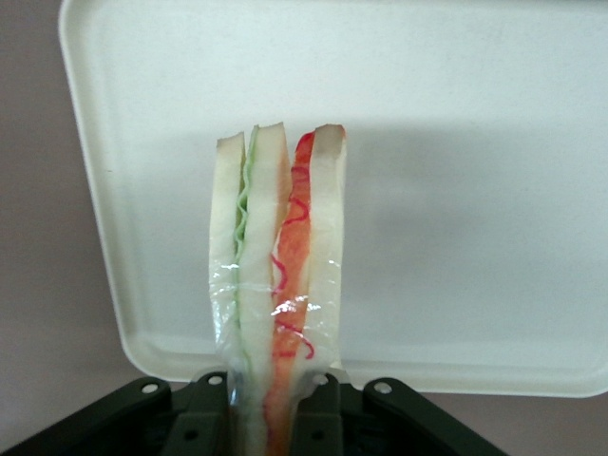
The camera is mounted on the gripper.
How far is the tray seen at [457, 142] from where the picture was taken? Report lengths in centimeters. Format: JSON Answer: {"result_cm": 21.7}
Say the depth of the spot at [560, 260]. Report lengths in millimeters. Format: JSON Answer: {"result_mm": 246}
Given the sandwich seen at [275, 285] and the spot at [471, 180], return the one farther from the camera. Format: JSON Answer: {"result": "spot at [471, 180]"}
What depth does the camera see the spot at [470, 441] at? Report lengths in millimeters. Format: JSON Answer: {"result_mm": 89}
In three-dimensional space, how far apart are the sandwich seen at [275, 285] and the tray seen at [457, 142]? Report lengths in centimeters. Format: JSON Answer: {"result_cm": 15.7}
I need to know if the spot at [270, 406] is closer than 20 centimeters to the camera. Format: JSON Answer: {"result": true}
